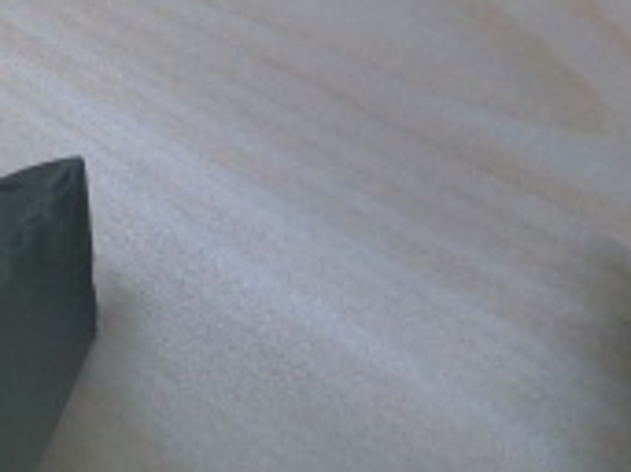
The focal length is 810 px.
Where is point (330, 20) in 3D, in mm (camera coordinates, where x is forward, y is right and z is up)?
(127, 2, 35)

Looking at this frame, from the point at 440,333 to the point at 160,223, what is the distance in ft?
0.135

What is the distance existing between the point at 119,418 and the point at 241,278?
0.023m

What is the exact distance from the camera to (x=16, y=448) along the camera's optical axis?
0.073 meters

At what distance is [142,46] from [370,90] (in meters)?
0.037

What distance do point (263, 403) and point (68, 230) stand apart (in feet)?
0.113

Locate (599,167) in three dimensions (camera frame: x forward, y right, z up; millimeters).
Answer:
(117, 41, 10)

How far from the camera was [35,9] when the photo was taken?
128 mm

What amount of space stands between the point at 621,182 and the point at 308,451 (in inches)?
2.30

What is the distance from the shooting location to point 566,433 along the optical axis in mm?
101

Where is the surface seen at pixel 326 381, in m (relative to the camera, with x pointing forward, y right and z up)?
(0.103, 0.001, -0.018)

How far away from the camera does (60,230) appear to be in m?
0.081

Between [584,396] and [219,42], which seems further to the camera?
[219,42]

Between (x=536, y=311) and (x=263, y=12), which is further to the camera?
(x=263, y=12)

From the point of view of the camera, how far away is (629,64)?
12.4 cm

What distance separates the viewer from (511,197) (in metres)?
0.115

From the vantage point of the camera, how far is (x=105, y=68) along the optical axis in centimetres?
12.3

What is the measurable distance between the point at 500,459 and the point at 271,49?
0.224 feet

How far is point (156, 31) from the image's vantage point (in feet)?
0.414

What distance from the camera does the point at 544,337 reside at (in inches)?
4.18
